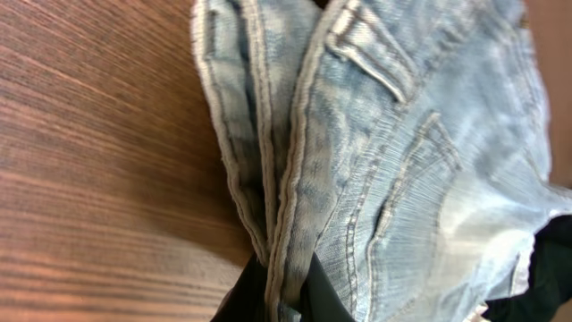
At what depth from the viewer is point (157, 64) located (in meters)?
0.100

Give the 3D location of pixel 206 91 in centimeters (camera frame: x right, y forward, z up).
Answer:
(-3.1, 11.2, 2.7)

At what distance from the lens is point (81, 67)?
0.293ft

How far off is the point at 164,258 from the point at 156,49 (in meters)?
0.089

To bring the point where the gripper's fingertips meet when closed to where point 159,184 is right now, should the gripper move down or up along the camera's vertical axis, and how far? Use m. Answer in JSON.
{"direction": "up", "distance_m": 0.025}

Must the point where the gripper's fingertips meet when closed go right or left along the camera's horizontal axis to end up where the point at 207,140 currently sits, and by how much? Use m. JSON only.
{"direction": "left", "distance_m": 0.032}

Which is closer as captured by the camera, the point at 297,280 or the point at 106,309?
the point at 297,280

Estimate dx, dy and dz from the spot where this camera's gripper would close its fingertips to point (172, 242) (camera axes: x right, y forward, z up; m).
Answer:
(-0.050, 0.035, -0.003)

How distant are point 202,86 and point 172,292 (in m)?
0.100

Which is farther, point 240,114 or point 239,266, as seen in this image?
point 239,266

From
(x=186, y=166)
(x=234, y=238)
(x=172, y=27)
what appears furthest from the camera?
(x=234, y=238)

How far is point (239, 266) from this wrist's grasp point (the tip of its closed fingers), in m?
0.072

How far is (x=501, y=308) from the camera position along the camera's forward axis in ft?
1.545

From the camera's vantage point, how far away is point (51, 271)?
0.107 meters

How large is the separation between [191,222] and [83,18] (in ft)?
0.280

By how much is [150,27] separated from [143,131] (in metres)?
0.036

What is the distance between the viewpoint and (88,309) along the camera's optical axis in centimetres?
12.0

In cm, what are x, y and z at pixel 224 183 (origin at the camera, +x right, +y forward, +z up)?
(-2.8, 13.3, -1.0)

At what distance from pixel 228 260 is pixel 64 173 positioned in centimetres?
8.5

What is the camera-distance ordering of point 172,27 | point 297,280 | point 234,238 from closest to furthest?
point 297,280
point 172,27
point 234,238

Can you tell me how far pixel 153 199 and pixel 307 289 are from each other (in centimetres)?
7.9

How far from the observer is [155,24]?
9.5 cm

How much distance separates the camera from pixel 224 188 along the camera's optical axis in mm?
134

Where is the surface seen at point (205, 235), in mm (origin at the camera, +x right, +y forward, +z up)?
(-39, 138, -35)

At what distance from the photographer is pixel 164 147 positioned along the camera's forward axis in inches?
4.41

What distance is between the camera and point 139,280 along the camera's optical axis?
0.421 ft

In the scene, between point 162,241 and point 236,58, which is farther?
point 162,241
